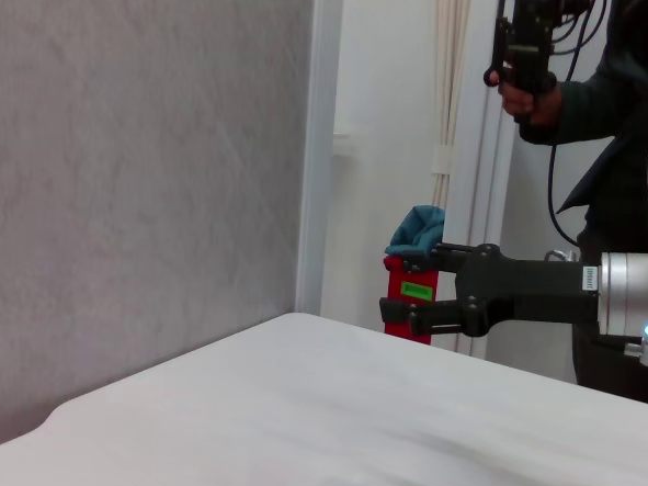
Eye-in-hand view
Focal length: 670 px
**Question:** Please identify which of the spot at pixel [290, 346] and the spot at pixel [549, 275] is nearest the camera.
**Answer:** Pretty sure it's the spot at pixel [549, 275].

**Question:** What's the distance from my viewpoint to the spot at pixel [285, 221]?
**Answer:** It's 92.3 centimeters away.

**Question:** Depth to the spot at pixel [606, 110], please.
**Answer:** Depth: 93.5 centimeters.

